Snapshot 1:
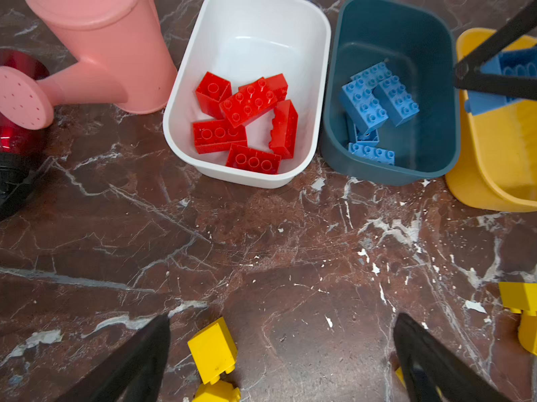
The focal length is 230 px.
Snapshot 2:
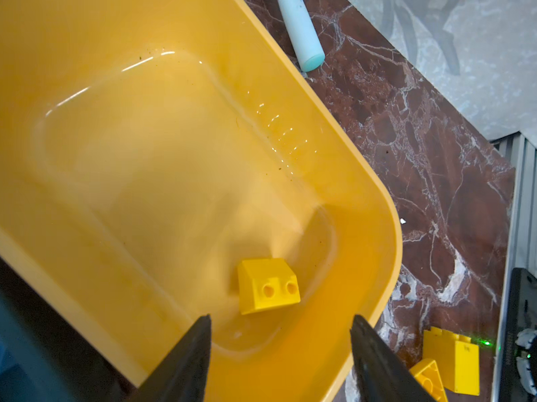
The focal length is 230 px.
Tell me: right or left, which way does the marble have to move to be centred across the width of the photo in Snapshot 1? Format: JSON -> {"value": "right"}
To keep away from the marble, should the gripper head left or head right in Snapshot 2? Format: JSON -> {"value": "left"}
